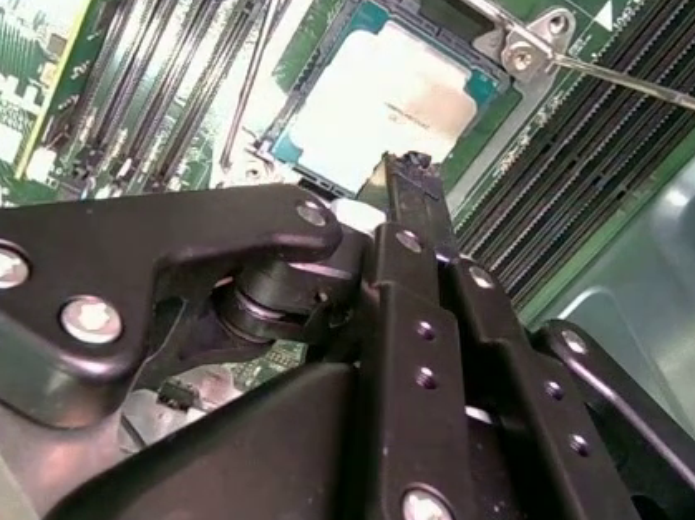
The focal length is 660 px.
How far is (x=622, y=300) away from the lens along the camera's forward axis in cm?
20.6

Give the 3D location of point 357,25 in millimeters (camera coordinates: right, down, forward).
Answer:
(3, -62, 172)

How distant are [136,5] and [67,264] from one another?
12.0 cm

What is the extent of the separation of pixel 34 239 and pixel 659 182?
0.19m

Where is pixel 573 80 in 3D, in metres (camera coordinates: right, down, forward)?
(0.065, -0.052, 0.187)

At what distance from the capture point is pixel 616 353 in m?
0.20

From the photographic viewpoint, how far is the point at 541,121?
0.19 meters

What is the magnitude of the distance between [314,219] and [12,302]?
2.22 inches

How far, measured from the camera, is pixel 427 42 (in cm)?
17.6

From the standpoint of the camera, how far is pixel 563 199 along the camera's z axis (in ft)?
0.68

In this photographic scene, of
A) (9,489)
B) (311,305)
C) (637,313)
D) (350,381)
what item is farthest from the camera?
(637,313)

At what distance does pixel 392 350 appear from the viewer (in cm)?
8.6

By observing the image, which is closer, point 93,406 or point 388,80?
point 93,406

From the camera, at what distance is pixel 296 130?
18.7 centimetres

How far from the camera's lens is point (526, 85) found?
0.19 meters

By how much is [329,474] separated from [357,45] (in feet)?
0.43

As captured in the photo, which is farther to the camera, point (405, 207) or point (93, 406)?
point (405, 207)

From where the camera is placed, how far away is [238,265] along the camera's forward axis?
10.2cm

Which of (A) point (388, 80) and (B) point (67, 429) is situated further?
(A) point (388, 80)

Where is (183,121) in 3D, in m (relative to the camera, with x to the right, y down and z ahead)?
(-0.048, -0.041, 0.191)

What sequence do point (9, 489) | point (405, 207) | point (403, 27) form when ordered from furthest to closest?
point (403, 27) > point (405, 207) > point (9, 489)

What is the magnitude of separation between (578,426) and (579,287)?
0.14 m

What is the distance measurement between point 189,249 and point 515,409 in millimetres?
50
